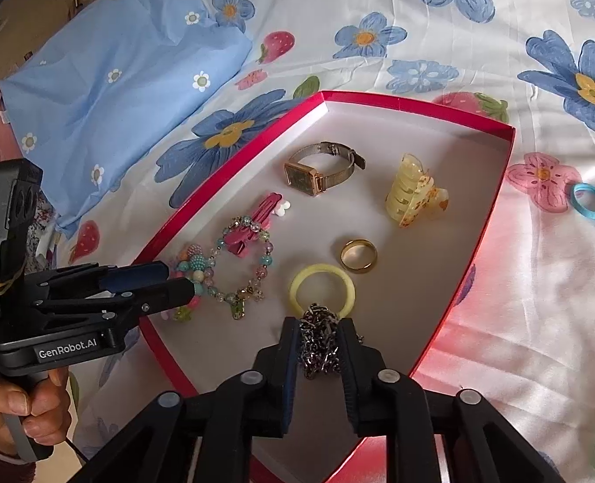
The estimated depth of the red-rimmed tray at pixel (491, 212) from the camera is 122 mm.
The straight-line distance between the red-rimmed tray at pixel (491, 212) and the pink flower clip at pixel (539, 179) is 120 mm.
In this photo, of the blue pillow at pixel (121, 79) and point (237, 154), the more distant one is the blue pillow at pixel (121, 79).
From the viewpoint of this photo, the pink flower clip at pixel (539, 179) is 163 mm away.
